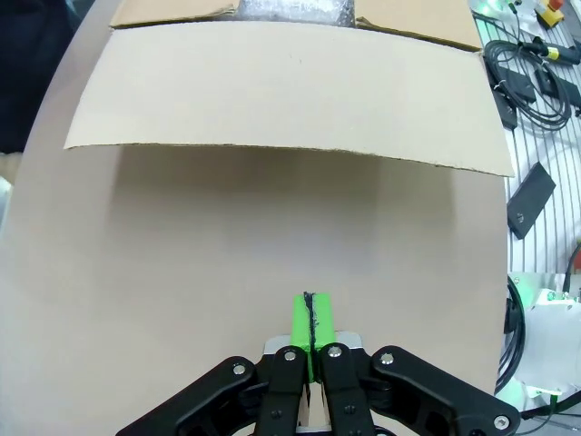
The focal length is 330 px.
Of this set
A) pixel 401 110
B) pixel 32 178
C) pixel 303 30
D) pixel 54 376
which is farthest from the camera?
pixel 32 178

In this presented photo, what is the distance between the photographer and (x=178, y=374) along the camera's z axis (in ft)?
0.904

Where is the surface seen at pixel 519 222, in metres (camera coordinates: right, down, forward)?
(0.381, 0.001, 0.447)

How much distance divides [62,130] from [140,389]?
1.032 ft

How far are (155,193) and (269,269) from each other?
5.43 inches

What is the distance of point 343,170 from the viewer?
32.0 cm

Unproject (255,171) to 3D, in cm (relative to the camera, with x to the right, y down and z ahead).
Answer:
(-3.2, -4.9, 31.8)

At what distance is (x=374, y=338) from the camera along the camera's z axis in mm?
285

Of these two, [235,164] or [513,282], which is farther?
[513,282]

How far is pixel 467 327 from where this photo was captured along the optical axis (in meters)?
0.286

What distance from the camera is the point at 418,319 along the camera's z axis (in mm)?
288

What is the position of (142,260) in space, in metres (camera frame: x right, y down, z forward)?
(-0.143, 0.038, 0.298)

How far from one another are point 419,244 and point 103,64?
331 mm

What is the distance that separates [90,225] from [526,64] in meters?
0.859

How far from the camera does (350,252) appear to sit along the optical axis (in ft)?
0.991

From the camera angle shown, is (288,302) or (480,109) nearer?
(480,109)

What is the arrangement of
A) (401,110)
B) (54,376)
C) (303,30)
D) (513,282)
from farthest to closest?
(513,282) > (54,376) > (303,30) > (401,110)

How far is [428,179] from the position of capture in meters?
0.319

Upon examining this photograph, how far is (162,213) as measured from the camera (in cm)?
30.8

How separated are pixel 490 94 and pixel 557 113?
0.472 meters

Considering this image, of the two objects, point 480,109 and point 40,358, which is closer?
point 480,109

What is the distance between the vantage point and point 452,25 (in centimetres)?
24.4
